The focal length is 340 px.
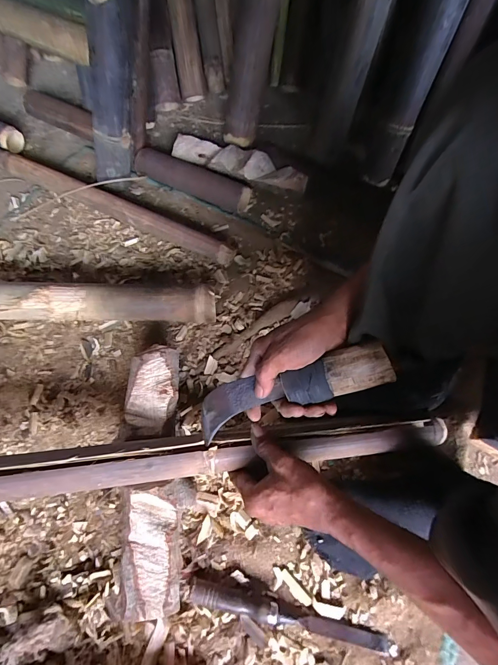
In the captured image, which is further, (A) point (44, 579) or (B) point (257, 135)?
(B) point (257, 135)

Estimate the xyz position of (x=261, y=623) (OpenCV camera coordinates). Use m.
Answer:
(0.012, 0.355, 0.438)

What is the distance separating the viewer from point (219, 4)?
746mm

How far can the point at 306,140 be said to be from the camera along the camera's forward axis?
2.389 ft

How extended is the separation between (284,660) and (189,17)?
3.620 feet

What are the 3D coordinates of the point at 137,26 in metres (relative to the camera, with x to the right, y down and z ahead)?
(-0.193, -0.524, 0.551)

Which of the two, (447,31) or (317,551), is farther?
(447,31)

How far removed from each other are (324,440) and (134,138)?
0.67 meters

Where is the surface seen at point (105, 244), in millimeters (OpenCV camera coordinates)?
(-287, -176, 648)

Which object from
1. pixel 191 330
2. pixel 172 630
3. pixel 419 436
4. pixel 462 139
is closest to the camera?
pixel 462 139

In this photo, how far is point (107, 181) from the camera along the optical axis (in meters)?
0.65

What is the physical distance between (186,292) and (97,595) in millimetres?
422

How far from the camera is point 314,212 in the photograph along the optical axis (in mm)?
708

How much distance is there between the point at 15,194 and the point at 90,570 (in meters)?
0.72

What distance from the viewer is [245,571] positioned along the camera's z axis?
46.2 cm

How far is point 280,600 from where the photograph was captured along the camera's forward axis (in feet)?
1.46

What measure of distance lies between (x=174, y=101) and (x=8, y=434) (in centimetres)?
77.7

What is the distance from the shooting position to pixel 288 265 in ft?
2.11

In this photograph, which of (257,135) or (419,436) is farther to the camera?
(257,135)

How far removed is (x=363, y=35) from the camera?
56.2 centimetres

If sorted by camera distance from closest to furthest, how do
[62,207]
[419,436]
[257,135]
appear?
[419,436], [62,207], [257,135]

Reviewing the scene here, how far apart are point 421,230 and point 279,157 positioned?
528 mm

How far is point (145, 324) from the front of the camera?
23.06 inches
